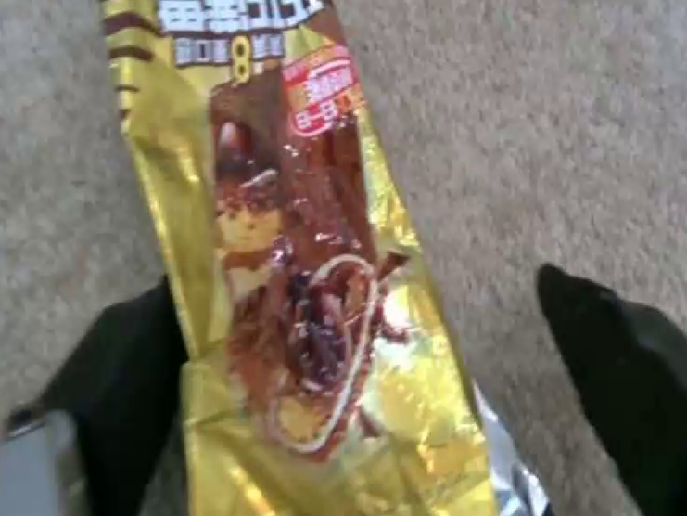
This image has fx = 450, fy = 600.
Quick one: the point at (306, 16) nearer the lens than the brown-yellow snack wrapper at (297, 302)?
no
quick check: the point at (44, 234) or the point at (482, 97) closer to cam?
the point at (44, 234)
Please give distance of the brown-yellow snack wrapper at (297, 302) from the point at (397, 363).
approx. 0.024 m
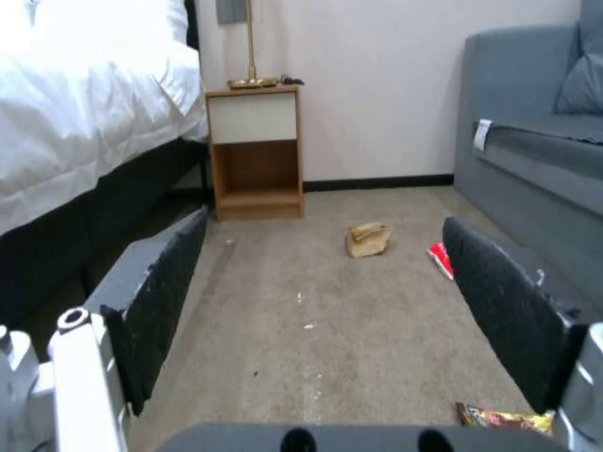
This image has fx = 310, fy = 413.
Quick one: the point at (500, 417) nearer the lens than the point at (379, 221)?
yes
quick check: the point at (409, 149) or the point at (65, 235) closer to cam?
the point at (65, 235)
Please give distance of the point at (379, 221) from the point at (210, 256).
approx. 0.715 m
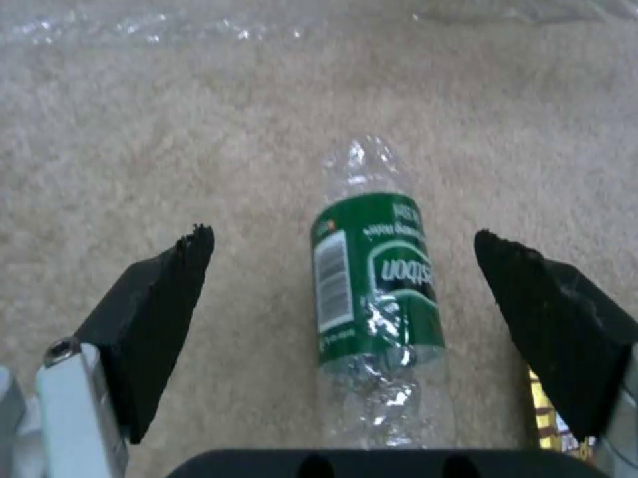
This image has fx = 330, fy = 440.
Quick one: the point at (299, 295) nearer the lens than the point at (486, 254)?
no
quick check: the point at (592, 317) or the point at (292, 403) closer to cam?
the point at (592, 317)
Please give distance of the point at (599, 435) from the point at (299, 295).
approx. 0.145 m
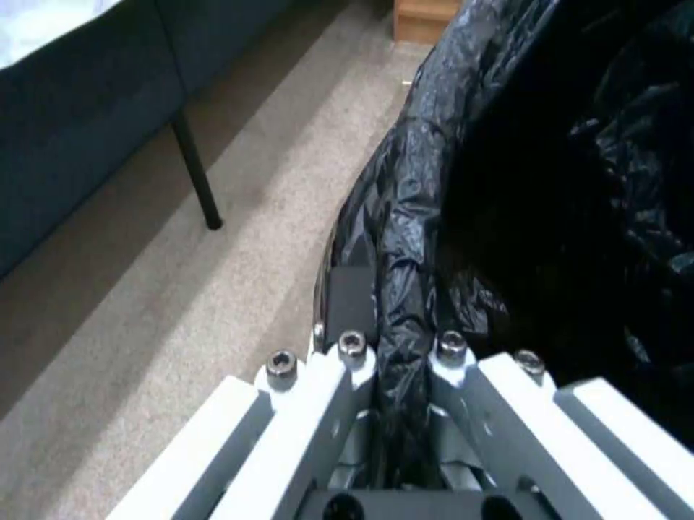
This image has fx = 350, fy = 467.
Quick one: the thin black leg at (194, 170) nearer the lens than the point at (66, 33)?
no
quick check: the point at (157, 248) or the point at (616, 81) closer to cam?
the point at (616, 81)
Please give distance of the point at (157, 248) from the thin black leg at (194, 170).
approx. 0.133 m
